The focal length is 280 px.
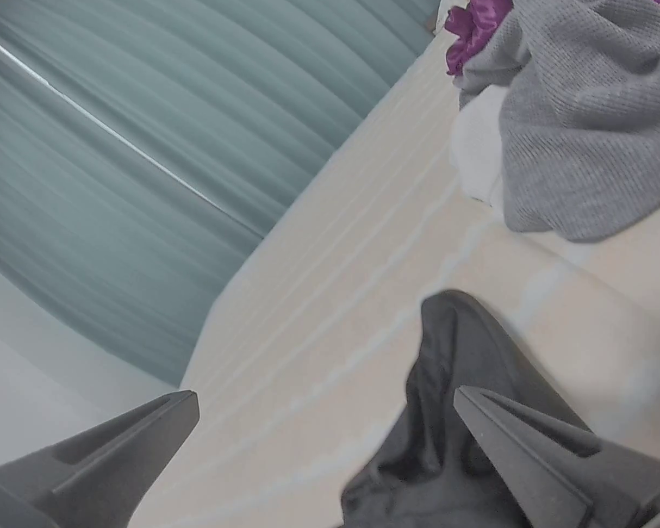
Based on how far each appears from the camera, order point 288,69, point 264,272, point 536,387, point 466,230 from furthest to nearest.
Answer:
point 288,69
point 264,272
point 466,230
point 536,387

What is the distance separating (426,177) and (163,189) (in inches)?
55.40

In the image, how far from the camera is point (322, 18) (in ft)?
3.231

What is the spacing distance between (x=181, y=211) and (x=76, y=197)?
0.699 m

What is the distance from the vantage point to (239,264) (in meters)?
1.547

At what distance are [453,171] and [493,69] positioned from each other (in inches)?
4.38

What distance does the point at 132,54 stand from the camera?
37.31 inches

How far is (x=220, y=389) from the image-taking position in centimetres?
47.9

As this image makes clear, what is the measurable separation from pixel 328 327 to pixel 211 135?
4.093ft

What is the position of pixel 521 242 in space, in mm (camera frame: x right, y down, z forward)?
(128, -14, 167)

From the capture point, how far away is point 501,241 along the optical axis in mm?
182

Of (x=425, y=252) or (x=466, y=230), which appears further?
(x=425, y=252)

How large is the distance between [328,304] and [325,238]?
17.8 centimetres

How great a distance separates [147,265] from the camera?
1504 millimetres

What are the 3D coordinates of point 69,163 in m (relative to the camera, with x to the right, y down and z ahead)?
(-1.451, -0.551, 1.149)

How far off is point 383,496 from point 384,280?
0.611 feet

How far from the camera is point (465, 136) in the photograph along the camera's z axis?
221 mm

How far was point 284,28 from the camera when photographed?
3.255 feet

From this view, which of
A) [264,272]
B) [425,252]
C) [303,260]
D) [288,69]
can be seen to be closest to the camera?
[425,252]

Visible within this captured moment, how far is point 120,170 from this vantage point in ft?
3.991

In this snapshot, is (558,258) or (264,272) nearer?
(558,258)

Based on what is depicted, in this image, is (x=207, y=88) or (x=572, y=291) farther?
(x=207, y=88)

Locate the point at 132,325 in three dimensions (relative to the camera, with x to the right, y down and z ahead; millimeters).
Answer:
(-1399, 447, 1723)
